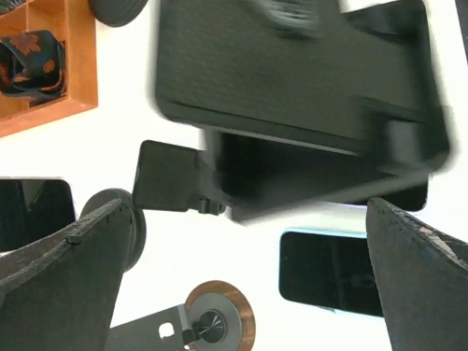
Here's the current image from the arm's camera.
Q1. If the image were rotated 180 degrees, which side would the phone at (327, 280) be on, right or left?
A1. left

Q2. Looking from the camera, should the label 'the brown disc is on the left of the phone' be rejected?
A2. no

